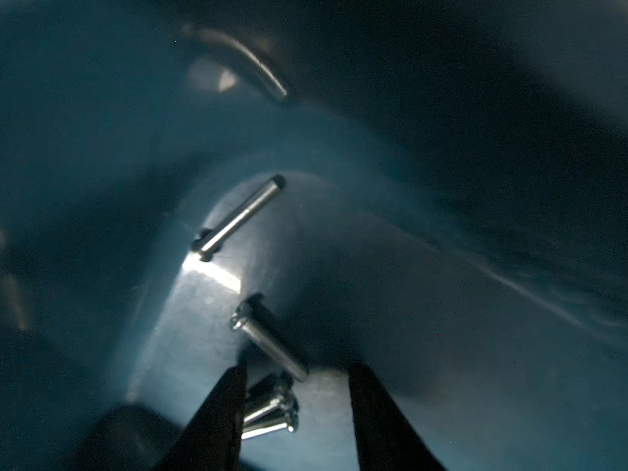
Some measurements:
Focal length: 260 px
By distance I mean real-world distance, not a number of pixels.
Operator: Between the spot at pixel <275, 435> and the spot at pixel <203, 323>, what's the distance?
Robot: roughly 5.1 centimeters
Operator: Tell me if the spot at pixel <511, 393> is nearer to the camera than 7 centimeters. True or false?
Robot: false
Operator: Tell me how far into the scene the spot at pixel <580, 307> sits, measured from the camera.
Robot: roughly 8.7 centimeters
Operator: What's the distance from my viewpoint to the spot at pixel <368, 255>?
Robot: roughly 8.5 centimeters
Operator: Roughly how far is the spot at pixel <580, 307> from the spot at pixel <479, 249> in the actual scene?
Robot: roughly 3.8 centimeters
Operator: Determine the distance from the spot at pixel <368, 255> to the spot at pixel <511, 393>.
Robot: roughly 6.8 centimeters
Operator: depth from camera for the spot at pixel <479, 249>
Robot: roughly 8.3 centimeters
